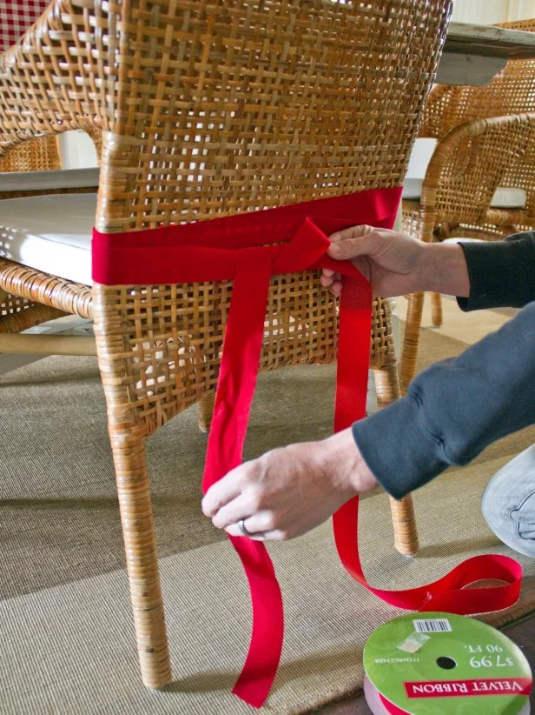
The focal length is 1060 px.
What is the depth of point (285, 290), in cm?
118.7
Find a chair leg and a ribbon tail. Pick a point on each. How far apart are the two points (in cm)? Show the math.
Chair leg: pixel (142, 556), depth ≈ 112.6 cm
Ribbon tail: pixel (230, 458), depth ≈ 110.3 cm
Gap across the image ≈ 14.2 cm
Depth gap = 112.6 - 110.3 = 2.3 cm
Straight-line distance = √(gap across the image² + depth gap²) = √(14.2² + 2.3²) = 14.4 cm
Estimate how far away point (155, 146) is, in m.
1.03
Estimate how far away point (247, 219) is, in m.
1.12
